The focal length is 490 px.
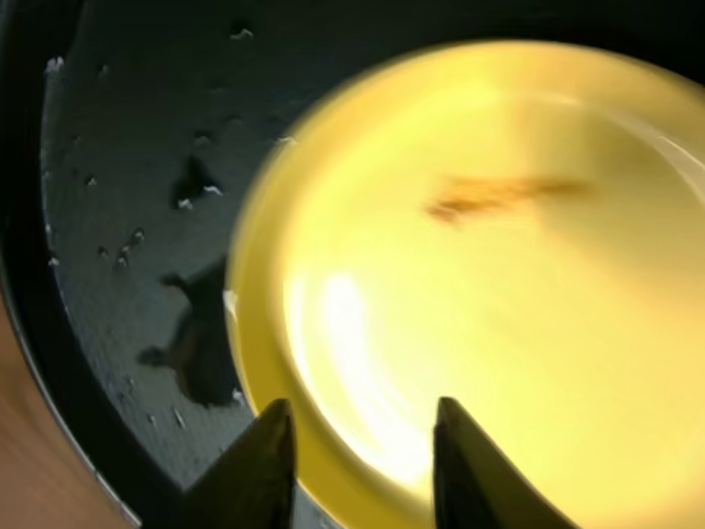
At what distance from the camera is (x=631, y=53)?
0.465 ft

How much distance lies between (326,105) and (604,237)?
10.2 cm

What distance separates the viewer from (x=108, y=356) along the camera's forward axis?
0.249 m

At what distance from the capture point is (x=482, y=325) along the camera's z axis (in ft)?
0.560

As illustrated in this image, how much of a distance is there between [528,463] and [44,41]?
261 millimetres

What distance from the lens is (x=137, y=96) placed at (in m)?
0.209

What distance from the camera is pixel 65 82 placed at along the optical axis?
22.0 centimetres

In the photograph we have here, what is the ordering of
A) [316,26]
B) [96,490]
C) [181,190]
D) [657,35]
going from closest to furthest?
[657,35] < [316,26] < [181,190] < [96,490]

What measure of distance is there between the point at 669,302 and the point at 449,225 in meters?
0.072

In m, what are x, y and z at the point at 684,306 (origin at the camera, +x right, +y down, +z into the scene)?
(0.102, 0.013, 0.149)

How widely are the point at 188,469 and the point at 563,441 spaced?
0.177 meters

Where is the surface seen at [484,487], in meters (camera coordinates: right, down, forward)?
(0.017, 0.028, 0.062)

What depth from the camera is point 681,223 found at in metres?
0.145

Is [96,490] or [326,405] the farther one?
[96,490]

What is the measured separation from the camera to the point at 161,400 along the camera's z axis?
24.2 centimetres

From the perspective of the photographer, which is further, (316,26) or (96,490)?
(96,490)

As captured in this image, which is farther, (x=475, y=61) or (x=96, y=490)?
(x=96, y=490)

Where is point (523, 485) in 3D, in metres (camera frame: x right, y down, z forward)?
(0.022, 0.029, 0.063)

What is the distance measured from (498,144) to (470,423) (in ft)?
0.340

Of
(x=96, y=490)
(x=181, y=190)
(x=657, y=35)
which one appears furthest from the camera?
(x=96, y=490)

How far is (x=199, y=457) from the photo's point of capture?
24.1 centimetres

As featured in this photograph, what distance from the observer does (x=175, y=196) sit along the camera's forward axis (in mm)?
213

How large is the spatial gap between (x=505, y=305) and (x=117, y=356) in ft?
0.625
